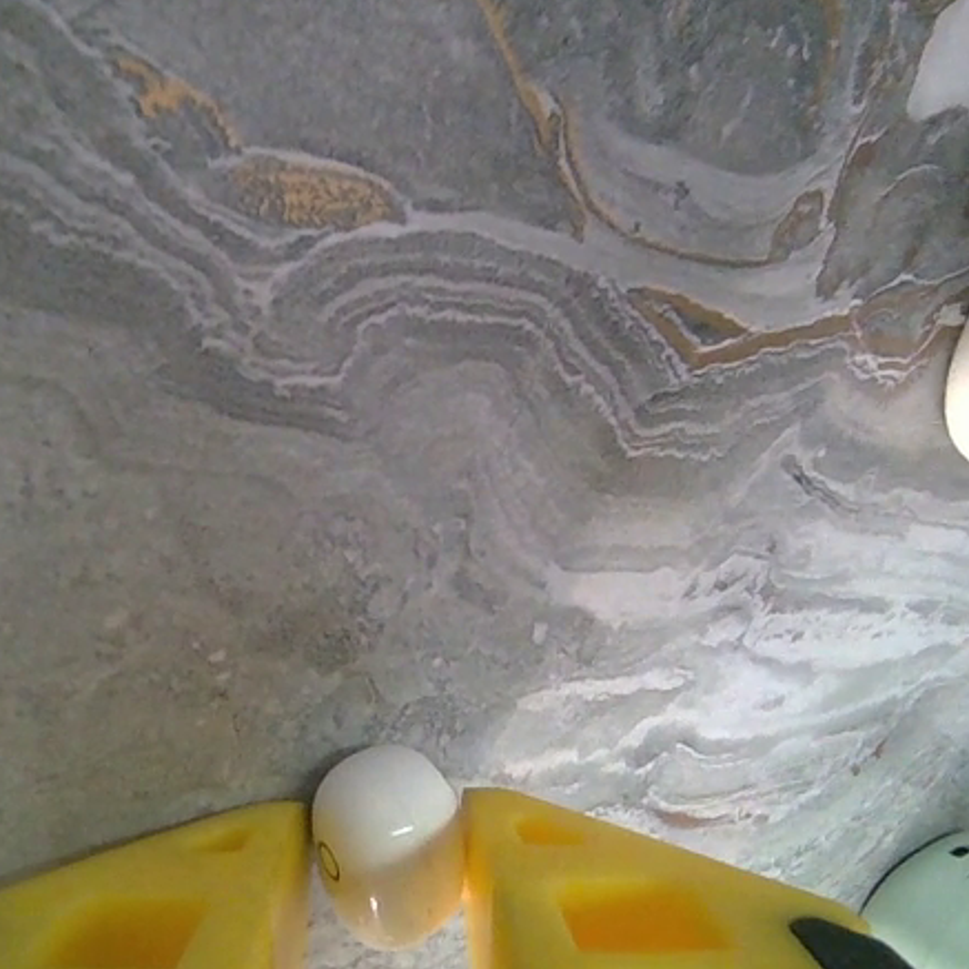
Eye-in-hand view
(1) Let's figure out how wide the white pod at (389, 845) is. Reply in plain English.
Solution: Maybe 1.4 centimetres.
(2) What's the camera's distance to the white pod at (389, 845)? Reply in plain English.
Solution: That's 8.1 centimetres.
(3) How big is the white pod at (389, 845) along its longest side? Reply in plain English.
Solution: Somewhere around 1.9 centimetres.
